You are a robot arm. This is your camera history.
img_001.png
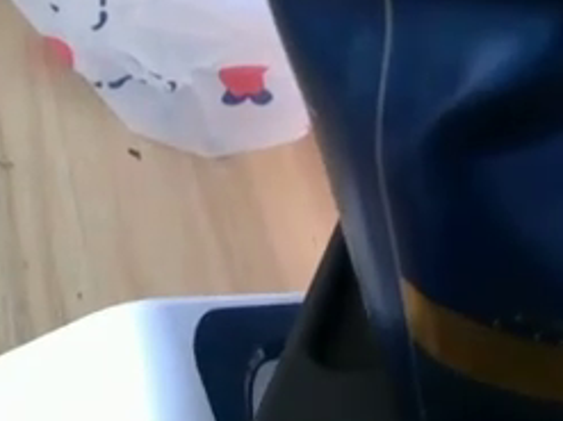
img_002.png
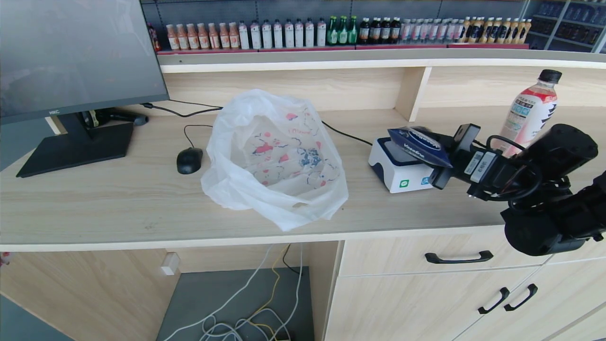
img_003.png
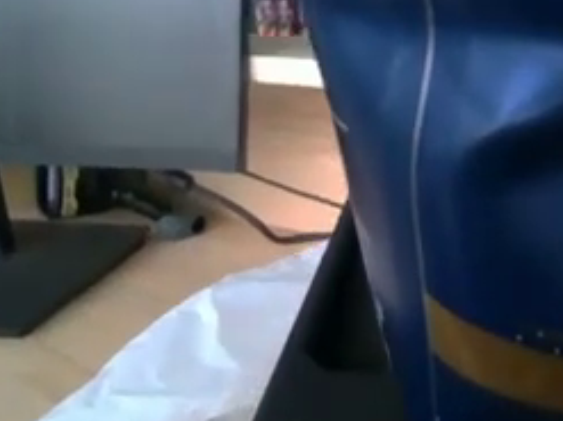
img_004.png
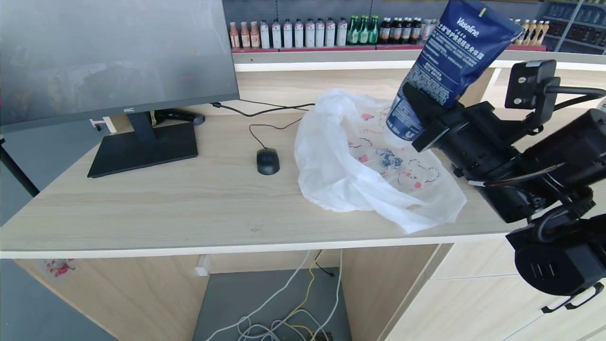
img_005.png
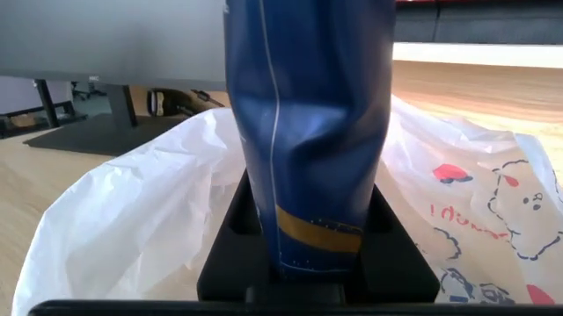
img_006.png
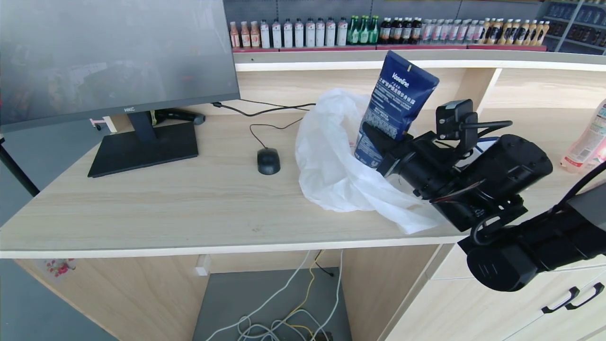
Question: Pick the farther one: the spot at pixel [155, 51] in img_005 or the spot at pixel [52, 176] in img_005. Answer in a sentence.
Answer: The more distant is the spot at pixel [155, 51] in img_005.

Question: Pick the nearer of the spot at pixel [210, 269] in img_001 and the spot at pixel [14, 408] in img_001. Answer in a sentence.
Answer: The spot at pixel [14, 408] in img_001 is closer.

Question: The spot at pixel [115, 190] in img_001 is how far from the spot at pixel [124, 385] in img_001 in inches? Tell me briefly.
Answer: Just about 5.6 in.

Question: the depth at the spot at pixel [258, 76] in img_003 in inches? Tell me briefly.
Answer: Approximately 21.5 in.

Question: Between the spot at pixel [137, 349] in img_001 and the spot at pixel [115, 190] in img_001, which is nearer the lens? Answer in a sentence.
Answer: Pretty sure it's the spot at pixel [137, 349] in img_001.

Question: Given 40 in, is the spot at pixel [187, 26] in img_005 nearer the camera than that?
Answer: Yes.

